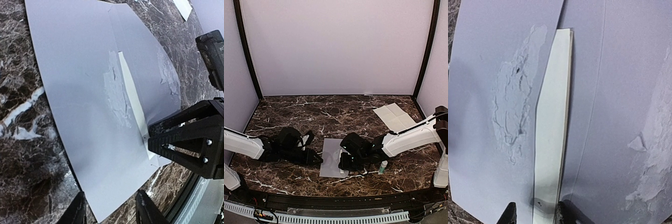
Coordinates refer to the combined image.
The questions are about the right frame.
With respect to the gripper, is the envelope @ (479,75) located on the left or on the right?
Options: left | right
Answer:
left
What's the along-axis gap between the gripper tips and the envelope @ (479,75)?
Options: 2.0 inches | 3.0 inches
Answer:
2.0 inches
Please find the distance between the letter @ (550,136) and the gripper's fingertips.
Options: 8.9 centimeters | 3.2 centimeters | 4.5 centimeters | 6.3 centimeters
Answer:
4.5 centimeters
